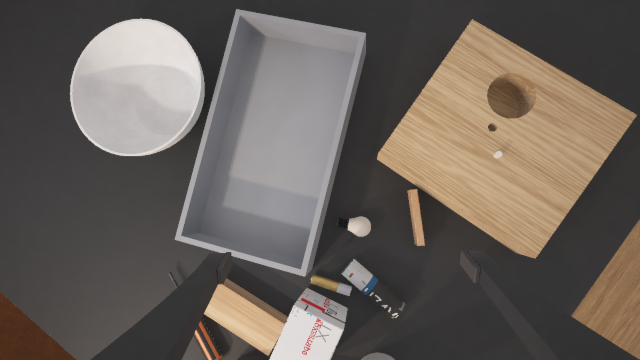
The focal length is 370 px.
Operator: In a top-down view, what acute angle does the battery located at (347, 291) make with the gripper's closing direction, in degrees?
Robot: approximately 17 deg
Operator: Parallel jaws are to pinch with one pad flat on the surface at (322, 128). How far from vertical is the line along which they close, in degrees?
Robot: approximately 0 deg
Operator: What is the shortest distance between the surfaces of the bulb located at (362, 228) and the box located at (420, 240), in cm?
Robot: approximately 4 cm
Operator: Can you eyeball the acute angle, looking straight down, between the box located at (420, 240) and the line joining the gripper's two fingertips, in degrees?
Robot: approximately 84 deg
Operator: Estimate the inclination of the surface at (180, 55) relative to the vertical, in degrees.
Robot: approximately 32 deg
